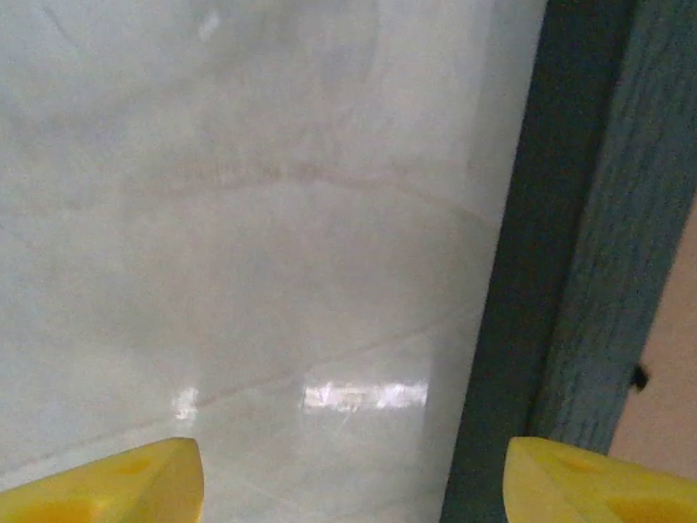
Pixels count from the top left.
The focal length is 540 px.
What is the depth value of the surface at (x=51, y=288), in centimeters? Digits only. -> 10
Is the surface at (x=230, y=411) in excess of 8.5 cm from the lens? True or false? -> true
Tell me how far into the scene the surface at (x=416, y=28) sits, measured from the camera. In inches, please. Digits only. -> 4
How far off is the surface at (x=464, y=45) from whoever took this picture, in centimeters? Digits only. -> 9
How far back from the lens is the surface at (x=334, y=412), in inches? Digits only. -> 5
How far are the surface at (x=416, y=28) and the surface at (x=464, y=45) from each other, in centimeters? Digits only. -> 1
